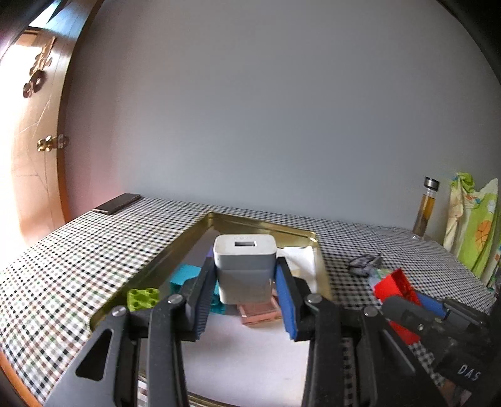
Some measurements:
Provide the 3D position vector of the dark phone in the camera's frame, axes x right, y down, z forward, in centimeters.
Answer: (-35.4, -4.1, 48.1)
